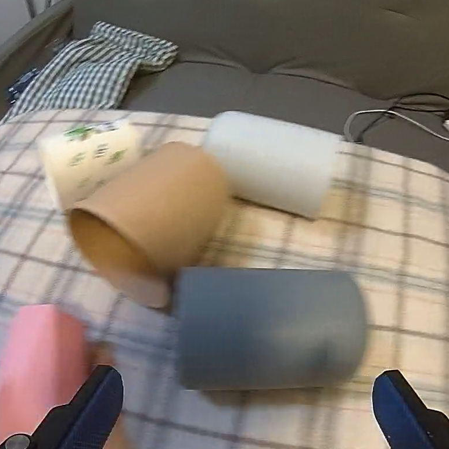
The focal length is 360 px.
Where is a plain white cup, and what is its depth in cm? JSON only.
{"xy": [272, 162], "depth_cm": 24.8}
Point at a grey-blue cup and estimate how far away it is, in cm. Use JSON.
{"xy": [269, 327], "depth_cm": 17.5}
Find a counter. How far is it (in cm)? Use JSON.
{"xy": [394, 290], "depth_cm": 26.2}
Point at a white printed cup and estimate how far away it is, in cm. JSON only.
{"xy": [86, 159], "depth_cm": 25.2}
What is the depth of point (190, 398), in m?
0.214
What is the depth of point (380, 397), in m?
0.105
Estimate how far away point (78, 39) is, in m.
0.802
